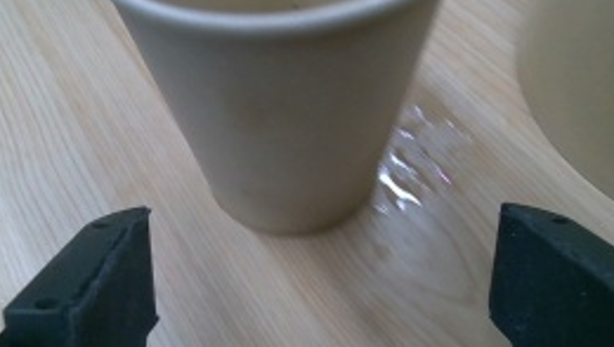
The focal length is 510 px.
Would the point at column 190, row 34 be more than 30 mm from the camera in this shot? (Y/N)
Y
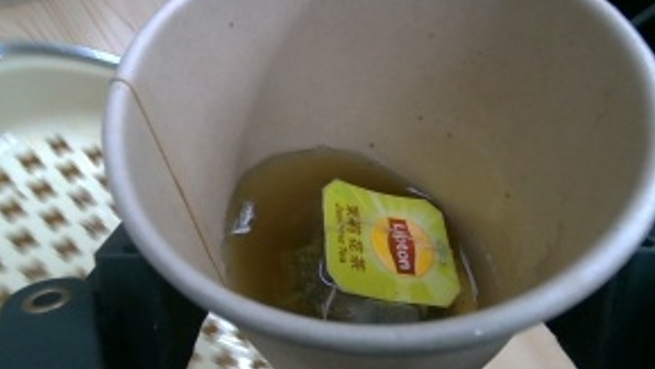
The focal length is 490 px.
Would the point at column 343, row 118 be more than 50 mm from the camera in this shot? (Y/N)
Y
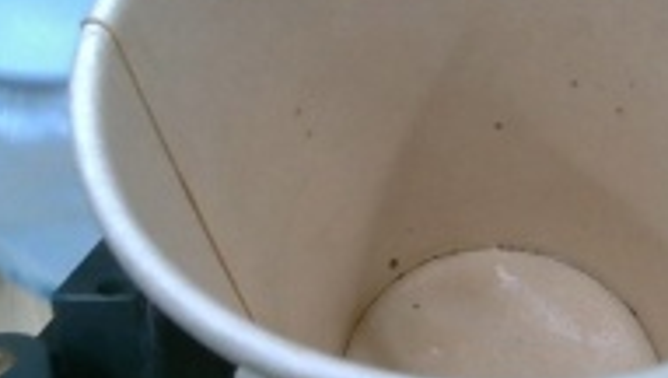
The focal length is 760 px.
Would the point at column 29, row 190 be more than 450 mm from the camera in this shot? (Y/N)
N
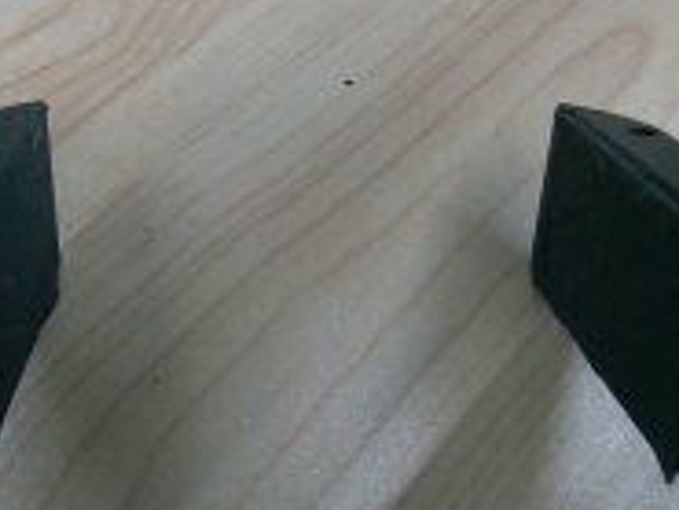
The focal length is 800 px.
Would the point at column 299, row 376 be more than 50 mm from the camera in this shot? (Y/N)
Y
